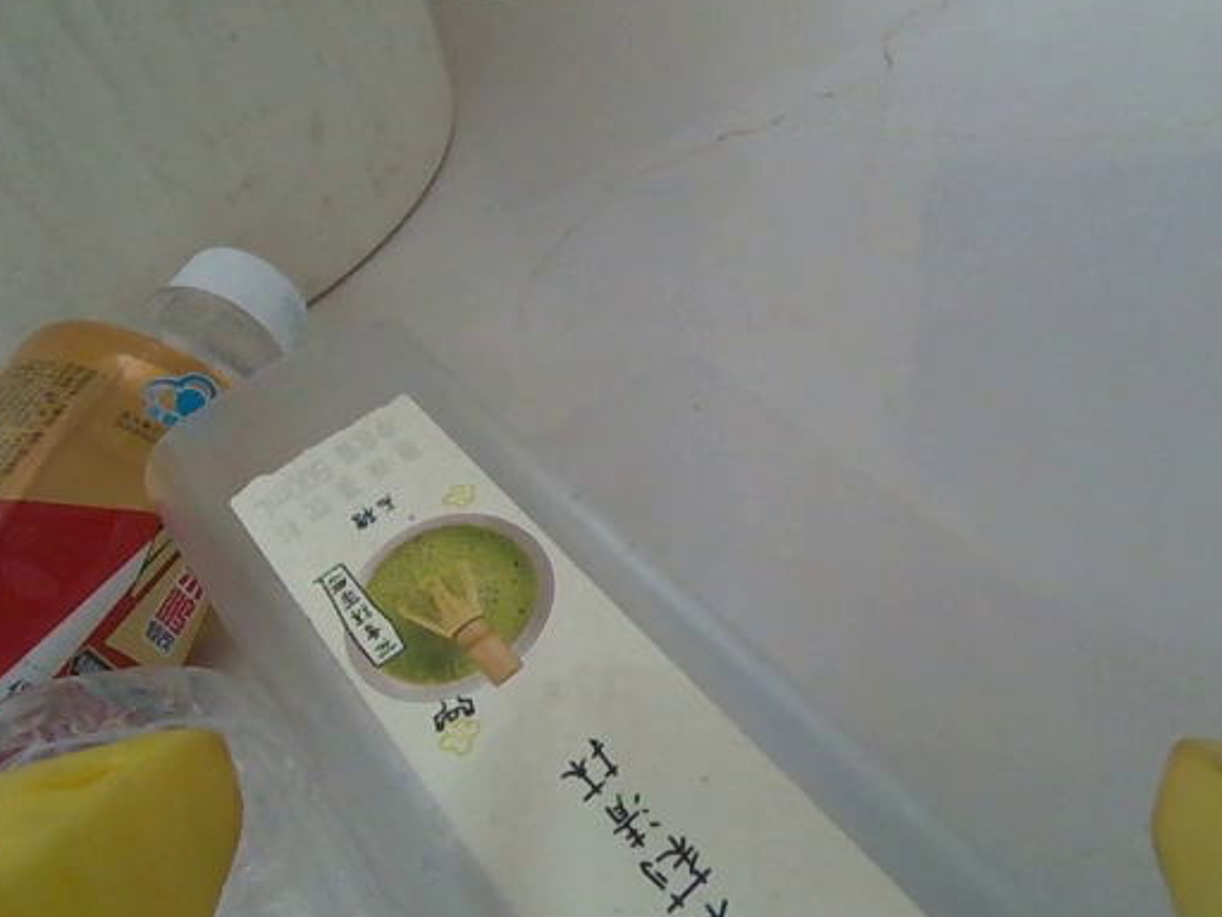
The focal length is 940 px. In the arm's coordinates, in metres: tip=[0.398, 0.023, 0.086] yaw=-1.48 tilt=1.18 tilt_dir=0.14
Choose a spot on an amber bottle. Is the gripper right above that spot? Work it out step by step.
Amber bottle: pixel (46, 495)
Going straight down, the gripper lands at: (714, 831)
Error right in the picture ≈ -0.118 m
Error up in the picture ≈ 0.062 m
Picture right, in the arm's axes = (cos(yaw), sin(yaw)) = (cos(-1.48), sin(-1.48)) = (0.091, -0.996)
Picture up, in the arm's axes = (-sin(yaw), cos(yaw)) = (0.996, 0.091)
Move = error right × picture right + error up × picture up = -0.118 × (0.091, -0.996) + 0.062 × (0.996, 0.091) = (0.051, 0.123) m
New position = tip + move = (0.398, 0.023) + (0.051, 0.123) = (0.449, 0.146) m
Distance to move = √(0.051² + 0.123²) = 0.133 m
Lined up (within 0.02 m)? 0.133 ≥ 0.02, so no
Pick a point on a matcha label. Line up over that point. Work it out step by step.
Matcha label: pixel (574, 760)
Going straight down, the gripper lands at: (714, 831)
Error right in the picture ≈ -0.017 m
Error up in the picture ≈ 0.009 m
Picture right, in the arm's axes = (cos(yaw), sin(yaw)) = (cos(-1.48), sin(-1.48)) = (0.091, -0.996)
Picture up, in the arm's axes = (-sin(yaw), cos(yaw)) = (0.996, 0.091)
Move = error right × picture right + error up × picture up = -0.017 × (0.091, -0.996) + 0.009 × (0.996, 0.091) = (0.007, 0.018) m
New position = tip + move = (0.398, 0.023) + (0.007, 0.018) = (0.405, 0.041) m
Distance to move = √(0.007² + 0.018²) = 0.019 m
Lined up before moving (within 0.02 m)? 0.019 < 0.02, so yes
